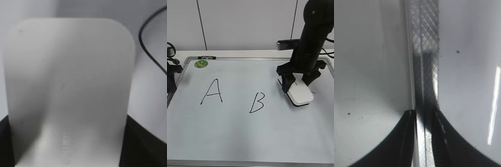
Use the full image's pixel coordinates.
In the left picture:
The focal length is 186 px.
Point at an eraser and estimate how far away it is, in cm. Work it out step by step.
Pixel: (67, 83)
Endpoints: (7, 99), (128, 99)
Size in pixels = 128 - 7 = 121 px
Real size: about 6.1 cm
Depth = focal length * real size / size in pixels = 186 * 6.1 / 121 = 9.4 cm
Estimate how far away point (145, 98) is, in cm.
18.8
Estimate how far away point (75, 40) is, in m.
0.084
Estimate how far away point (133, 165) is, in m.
0.090
